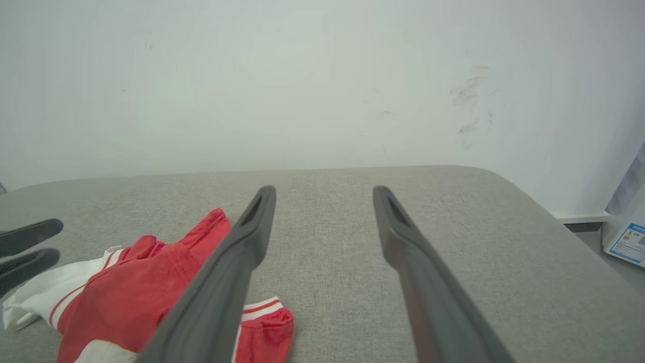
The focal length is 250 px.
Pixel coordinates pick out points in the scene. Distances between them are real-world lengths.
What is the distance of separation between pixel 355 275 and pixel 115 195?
456mm

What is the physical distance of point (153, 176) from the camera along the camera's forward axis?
52.7cm

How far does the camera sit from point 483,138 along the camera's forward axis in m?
0.627

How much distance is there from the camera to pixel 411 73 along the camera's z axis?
1.837 ft

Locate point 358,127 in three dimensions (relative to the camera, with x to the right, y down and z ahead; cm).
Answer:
(9.5, -12.8, 62.4)

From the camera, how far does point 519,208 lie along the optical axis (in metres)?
0.364

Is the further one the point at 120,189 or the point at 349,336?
the point at 120,189

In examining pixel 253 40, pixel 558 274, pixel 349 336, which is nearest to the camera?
pixel 349 336

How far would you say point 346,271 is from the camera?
0.268 metres

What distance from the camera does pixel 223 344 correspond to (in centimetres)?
6.0

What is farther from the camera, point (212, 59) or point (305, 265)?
point (212, 59)

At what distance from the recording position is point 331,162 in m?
0.673

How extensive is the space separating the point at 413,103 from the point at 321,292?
19.86 inches

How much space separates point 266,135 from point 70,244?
43.1cm

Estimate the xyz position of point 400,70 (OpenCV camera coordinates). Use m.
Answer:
(0.182, -0.245, 0.559)

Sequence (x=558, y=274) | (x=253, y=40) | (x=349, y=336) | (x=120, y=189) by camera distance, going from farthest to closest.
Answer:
(x=253, y=40) → (x=120, y=189) → (x=558, y=274) → (x=349, y=336)

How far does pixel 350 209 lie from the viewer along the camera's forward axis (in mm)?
362

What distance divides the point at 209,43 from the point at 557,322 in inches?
28.40

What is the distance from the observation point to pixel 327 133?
635mm

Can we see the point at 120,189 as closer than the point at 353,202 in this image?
No

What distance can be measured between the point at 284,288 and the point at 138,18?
2.136 ft

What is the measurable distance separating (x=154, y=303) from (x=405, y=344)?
21.5 cm

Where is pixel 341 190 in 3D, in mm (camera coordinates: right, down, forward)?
(34, 21, 415)
